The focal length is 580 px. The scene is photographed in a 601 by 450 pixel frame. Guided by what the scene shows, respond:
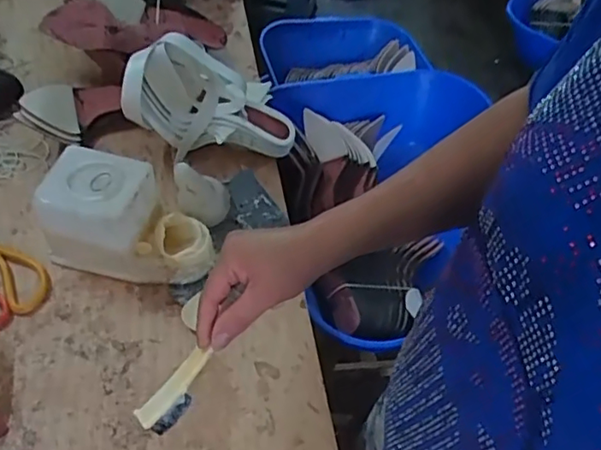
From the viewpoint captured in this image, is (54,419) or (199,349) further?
(54,419)

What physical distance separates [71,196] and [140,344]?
0.636ft

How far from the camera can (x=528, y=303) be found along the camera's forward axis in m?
0.246

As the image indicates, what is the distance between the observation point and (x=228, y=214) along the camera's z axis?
0.823m

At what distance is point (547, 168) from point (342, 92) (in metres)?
0.984

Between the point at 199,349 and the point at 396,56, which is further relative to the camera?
the point at 396,56

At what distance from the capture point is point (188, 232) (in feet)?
2.551

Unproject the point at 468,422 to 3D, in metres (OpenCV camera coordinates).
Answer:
(0.084, 0.098, 0.289)

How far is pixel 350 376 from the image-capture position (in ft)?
4.134

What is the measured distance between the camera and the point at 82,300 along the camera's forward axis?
735 mm

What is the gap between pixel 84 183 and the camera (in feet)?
2.305

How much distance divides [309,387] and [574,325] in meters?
0.497

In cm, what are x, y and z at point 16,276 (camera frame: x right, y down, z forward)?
(-36.5, 6.7, 75.4)

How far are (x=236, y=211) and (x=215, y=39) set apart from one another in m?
0.366

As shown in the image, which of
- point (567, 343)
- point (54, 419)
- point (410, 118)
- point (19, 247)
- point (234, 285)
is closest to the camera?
point (567, 343)

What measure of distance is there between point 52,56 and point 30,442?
0.603 meters

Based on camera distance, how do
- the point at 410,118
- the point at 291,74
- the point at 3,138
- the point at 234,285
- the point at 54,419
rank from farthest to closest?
the point at 291,74
the point at 410,118
the point at 3,138
the point at 54,419
the point at 234,285

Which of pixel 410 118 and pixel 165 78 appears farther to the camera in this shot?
pixel 410 118

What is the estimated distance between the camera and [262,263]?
0.447 meters

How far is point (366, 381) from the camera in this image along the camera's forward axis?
1.275 meters

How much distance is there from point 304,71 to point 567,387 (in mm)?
1611

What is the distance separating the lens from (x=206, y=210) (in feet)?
2.585

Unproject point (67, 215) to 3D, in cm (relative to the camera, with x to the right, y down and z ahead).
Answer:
(-27.5, -1.2, 69.3)
